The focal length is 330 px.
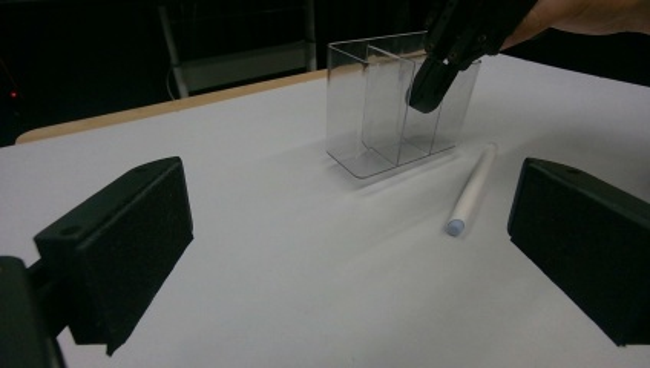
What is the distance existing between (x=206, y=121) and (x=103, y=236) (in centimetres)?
40.9

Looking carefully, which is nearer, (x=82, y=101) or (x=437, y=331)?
(x=437, y=331)

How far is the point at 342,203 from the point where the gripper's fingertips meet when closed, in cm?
18.0

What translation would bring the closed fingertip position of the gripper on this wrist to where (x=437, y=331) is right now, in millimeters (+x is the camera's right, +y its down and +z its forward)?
(55, 83, 80)

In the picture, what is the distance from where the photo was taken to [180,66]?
5.386 ft

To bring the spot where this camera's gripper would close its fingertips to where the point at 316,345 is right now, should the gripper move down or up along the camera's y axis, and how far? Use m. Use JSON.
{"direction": "down", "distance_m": 0.089}

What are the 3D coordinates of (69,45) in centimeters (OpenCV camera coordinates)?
(-118.2, -64.4, 152.8)

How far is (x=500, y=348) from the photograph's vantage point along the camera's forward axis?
7.16 inches

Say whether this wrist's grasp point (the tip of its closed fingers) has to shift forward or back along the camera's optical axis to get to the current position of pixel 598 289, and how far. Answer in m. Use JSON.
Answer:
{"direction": "back", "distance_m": 0.044}

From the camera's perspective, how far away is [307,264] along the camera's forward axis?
23.6cm

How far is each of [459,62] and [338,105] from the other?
3.91 inches

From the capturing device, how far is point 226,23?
6.293 feet

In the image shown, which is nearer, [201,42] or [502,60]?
[502,60]

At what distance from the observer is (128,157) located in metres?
0.368

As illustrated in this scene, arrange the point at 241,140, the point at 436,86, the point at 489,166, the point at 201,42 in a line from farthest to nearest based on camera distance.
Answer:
the point at 201,42, the point at 241,140, the point at 489,166, the point at 436,86

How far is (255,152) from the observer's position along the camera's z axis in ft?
1.216

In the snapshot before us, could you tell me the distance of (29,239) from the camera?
0.263 m

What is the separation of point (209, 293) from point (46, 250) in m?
0.177

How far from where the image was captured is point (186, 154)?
14.56 inches

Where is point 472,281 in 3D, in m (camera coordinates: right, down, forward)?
(0.098, 0.064, 0.219)

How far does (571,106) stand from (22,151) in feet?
2.275

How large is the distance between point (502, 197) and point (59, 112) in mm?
2060

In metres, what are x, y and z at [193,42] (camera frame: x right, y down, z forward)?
(-0.749, -0.811, 1.890)

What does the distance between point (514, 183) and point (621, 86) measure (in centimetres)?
37.0

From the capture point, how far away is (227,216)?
0.924 ft

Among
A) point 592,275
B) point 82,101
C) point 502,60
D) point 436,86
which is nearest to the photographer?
point 592,275

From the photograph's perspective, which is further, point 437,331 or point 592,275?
point 437,331
